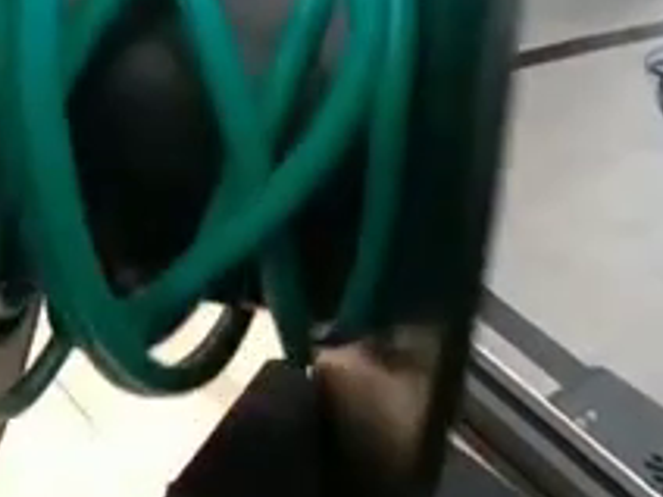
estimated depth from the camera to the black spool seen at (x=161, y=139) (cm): 8.4
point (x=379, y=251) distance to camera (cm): 7.8
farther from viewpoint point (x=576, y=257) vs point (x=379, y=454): point (x=576, y=257)
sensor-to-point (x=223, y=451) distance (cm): 8.1
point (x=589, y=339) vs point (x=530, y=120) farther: point (x=530, y=120)
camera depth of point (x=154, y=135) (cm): 8.4
